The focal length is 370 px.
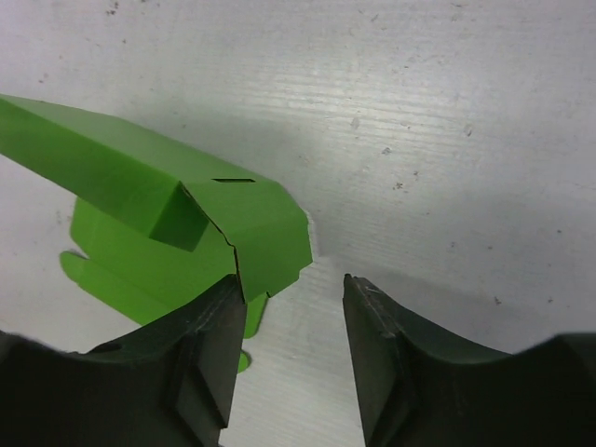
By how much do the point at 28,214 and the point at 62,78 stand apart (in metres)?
0.11

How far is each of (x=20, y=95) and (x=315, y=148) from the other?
23.8 centimetres

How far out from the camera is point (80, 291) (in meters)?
0.27

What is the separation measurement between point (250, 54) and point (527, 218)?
0.533 feet

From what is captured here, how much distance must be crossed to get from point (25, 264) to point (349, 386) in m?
0.27

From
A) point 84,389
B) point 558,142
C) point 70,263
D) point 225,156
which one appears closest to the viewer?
point 84,389

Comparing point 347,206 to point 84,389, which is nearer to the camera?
point 84,389

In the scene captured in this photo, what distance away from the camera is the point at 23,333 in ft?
0.99

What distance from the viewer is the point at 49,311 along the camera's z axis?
288mm

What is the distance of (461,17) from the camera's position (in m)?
0.16

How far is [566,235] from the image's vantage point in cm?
15.8

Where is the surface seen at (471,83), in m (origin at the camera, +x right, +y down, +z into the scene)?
(0.079, -0.063, 0.164)

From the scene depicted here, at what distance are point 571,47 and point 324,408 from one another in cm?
21.3

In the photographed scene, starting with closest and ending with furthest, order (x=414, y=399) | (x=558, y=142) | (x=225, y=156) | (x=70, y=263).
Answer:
(x=414, y=399), (x=558, y=142), (x=225, y=156), (x=70, y=263)

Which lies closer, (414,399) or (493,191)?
(414,399)

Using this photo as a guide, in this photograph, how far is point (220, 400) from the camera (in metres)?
0.10

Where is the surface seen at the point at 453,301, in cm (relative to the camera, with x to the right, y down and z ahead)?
(7.7, 3.9, 17.8)

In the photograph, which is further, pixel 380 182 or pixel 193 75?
pixel 193 75

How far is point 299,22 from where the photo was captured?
0.19m

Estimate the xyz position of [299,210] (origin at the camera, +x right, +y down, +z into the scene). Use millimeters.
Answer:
(2, -6, 193)

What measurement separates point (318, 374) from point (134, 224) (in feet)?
0.44

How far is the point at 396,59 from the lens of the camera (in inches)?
6.87

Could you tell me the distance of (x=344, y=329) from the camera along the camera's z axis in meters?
0.20
